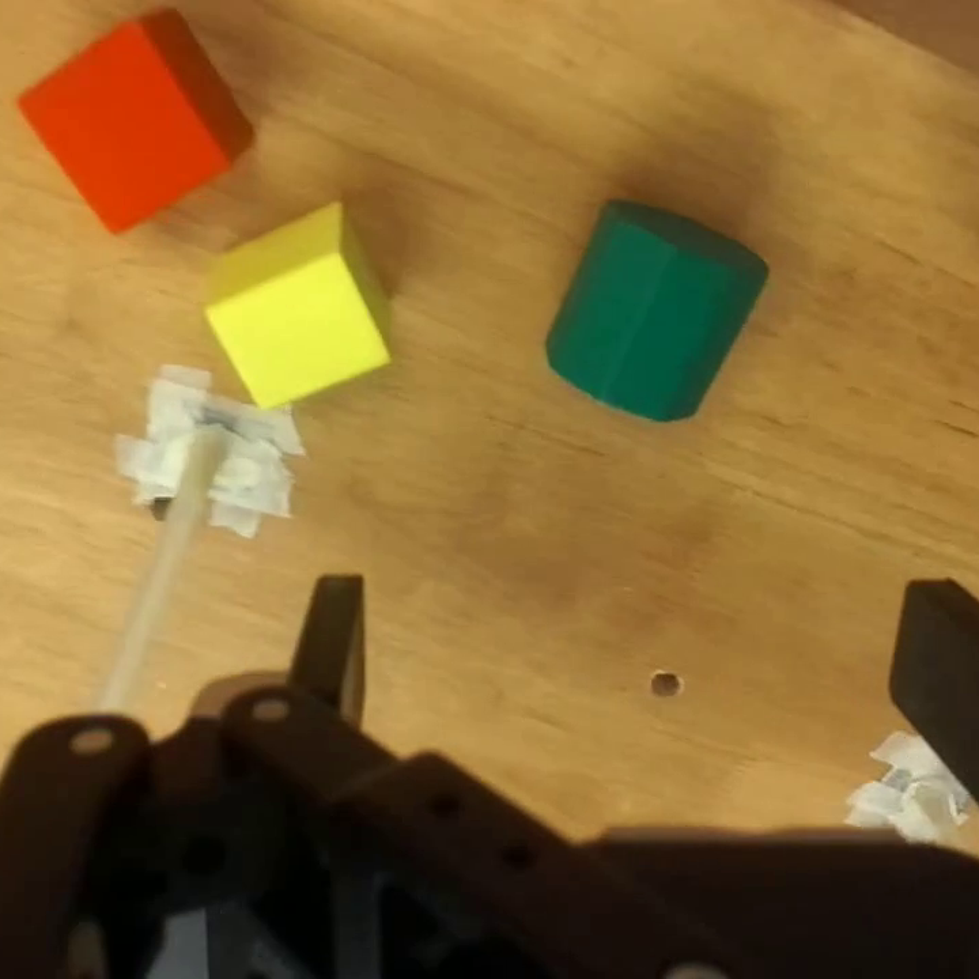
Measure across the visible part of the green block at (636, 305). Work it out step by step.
Real size ≈ 3.8 cm
Opposite edges: (573, 278), (731, 348)
Size in the image = √((731 - 573)² + (348 - 278)²) = 173 px
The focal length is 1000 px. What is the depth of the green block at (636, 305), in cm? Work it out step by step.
Distance = focal length · real size / size in the image = 1000 · 3.8 / 173 = 22.0 cm
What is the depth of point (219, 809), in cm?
11.2
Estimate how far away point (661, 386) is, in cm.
22.1
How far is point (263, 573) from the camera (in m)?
0.290
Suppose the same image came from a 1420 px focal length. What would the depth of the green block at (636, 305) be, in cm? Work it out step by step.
Distance = focal length · real size / size in the image = 1420 · 3.8 / 173 = 31.2 cm
